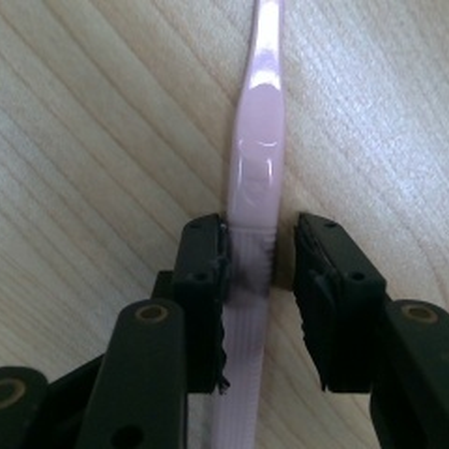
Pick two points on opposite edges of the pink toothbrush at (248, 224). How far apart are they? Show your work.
Actual size ≈ 1.0 cm
Endpoints: (229, 223), (276, 227)
Apparent size = √((276 − 229)² + (227 − 223)²) = 47 px
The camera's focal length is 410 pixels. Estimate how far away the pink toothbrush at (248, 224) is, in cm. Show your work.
Depth = focal length × actual size ÷ apparent size = 410 × 1.0 ÷ 47 = 8.7 cm
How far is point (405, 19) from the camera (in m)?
0.093
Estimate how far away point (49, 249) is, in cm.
11.0
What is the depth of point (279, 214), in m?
0.093
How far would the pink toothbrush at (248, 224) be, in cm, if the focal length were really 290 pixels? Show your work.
Depth = focal length × actual size ÷ apparent size = 290 × 1.0 ÷ 47 = 6.2 cm
